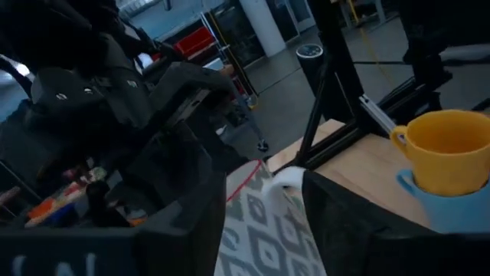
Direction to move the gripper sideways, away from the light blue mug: left.
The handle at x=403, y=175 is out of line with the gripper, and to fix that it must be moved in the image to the left.
